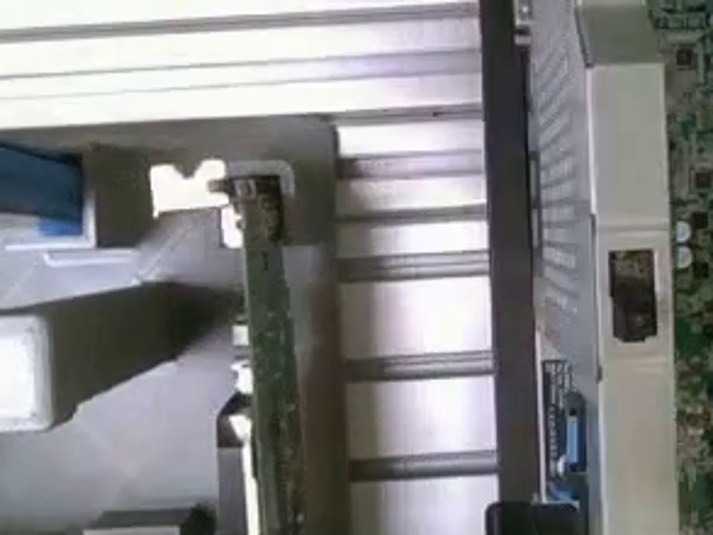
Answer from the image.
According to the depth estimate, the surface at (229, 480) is 0.303 m from the camera.
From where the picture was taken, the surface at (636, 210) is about 0.198 m away.
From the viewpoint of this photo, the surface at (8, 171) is 0.288 m away.
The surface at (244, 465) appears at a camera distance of 0.301 m.
